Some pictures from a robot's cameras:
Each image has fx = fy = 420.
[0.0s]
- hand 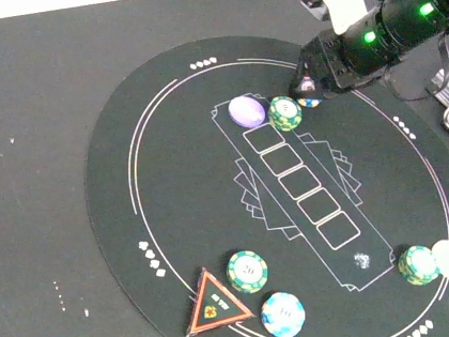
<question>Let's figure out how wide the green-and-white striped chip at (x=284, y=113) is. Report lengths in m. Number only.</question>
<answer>0.041</answer>
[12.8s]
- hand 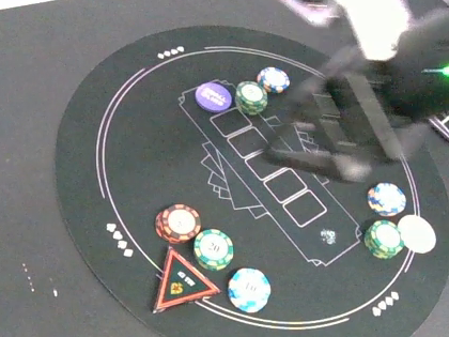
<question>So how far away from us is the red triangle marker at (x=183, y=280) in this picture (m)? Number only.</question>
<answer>0.405</answer>
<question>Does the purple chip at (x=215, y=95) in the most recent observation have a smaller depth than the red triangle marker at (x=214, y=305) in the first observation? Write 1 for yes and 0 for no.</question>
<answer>0</answer>
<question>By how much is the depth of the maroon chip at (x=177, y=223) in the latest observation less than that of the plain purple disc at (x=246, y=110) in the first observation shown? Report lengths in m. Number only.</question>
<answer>0.091</answer>
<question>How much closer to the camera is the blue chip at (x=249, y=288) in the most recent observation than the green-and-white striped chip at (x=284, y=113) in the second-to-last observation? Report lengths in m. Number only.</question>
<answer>0.099</answer>
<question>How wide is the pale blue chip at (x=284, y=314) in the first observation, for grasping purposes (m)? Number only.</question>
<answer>0.043</answer>
